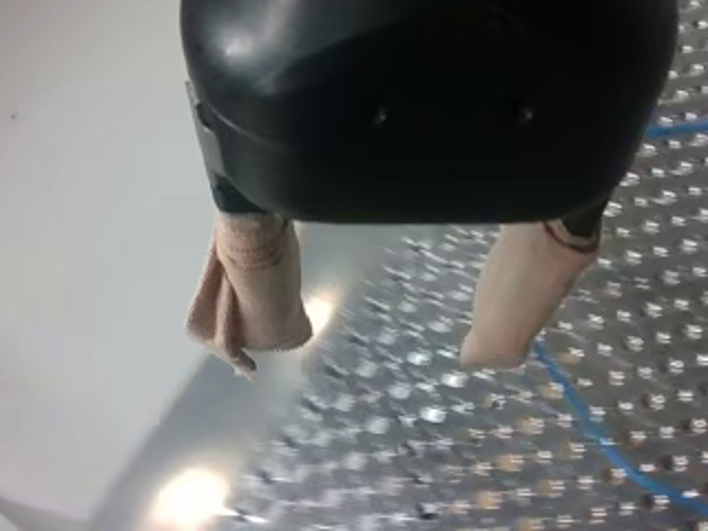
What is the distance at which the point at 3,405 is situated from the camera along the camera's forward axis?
13.62 inches

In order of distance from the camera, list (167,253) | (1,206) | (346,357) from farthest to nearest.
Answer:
1. (1,206)
2. (167,253)
3. (346,357)

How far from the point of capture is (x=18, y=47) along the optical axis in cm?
43.7

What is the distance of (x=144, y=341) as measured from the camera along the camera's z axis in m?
0.351

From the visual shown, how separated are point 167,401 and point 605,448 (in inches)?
8.35

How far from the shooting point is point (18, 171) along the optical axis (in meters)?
0.400

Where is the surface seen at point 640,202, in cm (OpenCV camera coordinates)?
(14.8, -3.3, 35.0)

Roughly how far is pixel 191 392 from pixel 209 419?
17mm

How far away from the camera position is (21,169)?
40.0 cm

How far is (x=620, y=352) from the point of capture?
322mm

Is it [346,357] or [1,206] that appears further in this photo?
[1,206]

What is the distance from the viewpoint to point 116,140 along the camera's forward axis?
1.315ft

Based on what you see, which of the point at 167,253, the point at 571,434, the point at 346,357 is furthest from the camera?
the point at 167,253

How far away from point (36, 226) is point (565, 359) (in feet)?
0.973

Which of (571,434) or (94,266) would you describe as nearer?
(571,434)

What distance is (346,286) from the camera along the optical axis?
13.77 inches

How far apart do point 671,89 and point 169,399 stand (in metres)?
0.316

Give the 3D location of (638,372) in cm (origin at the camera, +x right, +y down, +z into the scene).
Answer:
(13.4, 5.1, 31.8)

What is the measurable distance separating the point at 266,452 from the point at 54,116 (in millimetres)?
246

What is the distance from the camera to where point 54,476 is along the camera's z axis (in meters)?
0.330

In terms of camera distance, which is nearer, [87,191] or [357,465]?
[357,465]

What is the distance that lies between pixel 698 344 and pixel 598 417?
60 mm

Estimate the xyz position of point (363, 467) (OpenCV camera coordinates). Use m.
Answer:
(0.005, 0.096, 0.315)
